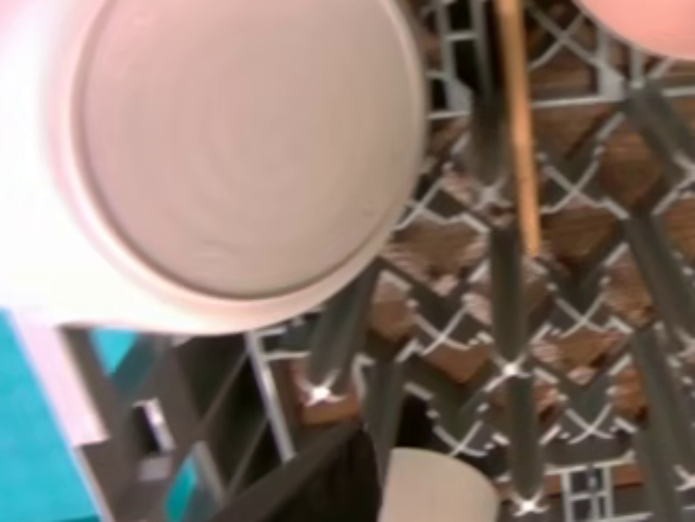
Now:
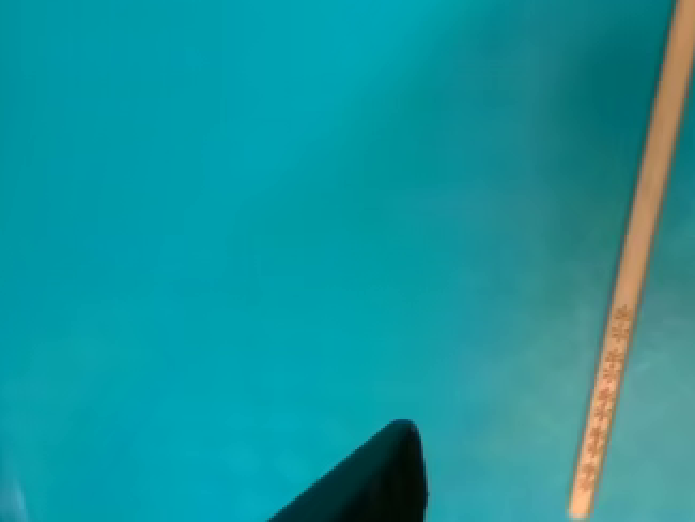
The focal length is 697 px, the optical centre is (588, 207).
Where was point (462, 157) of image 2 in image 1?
out of view
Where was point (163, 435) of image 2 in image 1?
out of view
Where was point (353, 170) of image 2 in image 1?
out of view
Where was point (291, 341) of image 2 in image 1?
out of view
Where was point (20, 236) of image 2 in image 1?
out of view
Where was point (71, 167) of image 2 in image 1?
out of view
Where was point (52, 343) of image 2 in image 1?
out of view
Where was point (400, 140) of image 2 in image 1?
out of view
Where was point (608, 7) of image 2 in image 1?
out of view
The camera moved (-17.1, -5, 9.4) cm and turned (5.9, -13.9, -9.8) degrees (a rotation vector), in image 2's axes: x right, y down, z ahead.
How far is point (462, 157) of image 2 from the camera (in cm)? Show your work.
In image 1: out of view, so can't triangulate
Estimated depth ≈ 18.5 cm
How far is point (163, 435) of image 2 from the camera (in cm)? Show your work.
In image 1: out of view, so can't triangulate
Estimated depth ≈ 23.2 cm
